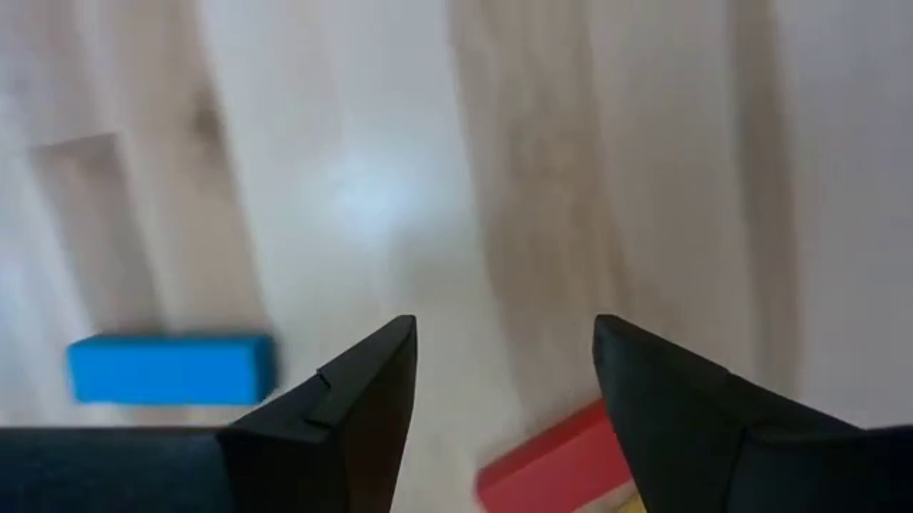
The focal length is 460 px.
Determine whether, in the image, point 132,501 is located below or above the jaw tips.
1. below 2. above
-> 1. below
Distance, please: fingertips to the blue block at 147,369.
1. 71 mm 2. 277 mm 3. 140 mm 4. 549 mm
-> 3. 140 mm
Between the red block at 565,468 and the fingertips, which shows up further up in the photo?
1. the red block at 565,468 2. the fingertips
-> 2. the fingertips
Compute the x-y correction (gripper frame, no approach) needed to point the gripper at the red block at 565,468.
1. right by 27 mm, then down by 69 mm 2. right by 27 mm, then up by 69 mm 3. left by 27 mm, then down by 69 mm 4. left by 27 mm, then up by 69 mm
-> 1. right by 27 mm, then down by 69 mm
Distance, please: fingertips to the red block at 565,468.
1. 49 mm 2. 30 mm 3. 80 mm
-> 3. 80 mm
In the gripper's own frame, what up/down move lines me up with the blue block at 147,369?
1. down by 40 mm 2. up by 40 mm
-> 1. down by 40 mm
